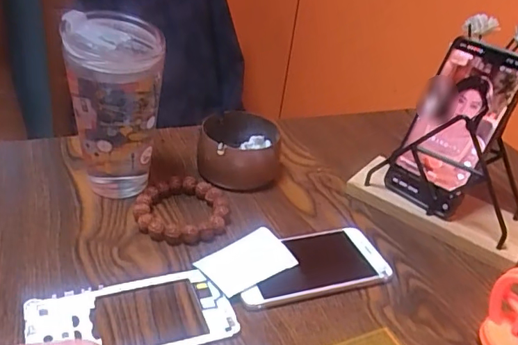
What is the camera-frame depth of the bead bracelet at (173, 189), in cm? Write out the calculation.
Edges: (132, 212), (230, 212)
True size across the line of sight ≈ 9.1 cm
Apparent size = 230 - 132 = 98 px
Focal length ≈ 500 px
Depth = focal length * true size / apparent size = 500 * 9.1 / 98 = 46.4 cm
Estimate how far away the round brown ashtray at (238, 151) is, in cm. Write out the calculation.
Edges: (196, 151), (280, 151)
True size across the line of sight ≈ 9.1 cm
Apparent size = 280 - 196 = 84 px
Depth = focal length * true size / apparent size = 500 * 9.1 / 84 = 54.2 cm
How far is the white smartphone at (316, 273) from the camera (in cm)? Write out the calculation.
Edges: (240, 299), (391, 266)
True size across the line of sight ≈ 13.1 cm
Apparent size = sqrt((391 - 240)^2 + (299 - 266)^2) = 155 px
Depth = focal length * true size / apparent size = 500 * 13.1 / 155 = 42.3 cm
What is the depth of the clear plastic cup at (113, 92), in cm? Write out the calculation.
Edges: (112, 12), (112, 199)
True size across the line of sight ≈ 17.4 cm
Apparent size = 199 - 12 = 187 px
Depth = focal length * true size / apparent size = 500 * 17.4 / 187 = 46.5 cm
